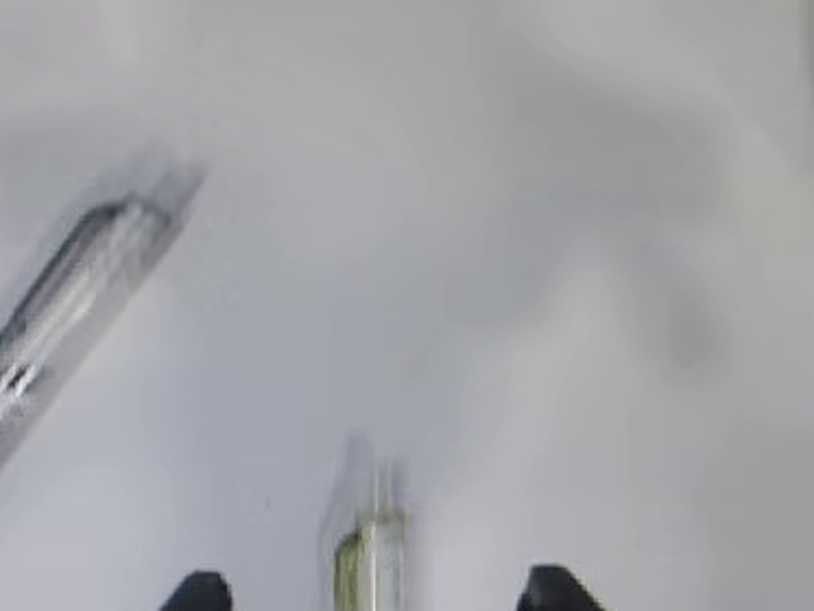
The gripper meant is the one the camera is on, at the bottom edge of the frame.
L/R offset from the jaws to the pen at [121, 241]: Left by 50 mm
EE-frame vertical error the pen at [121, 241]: Up by 5 mm
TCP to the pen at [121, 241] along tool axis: 120 mm
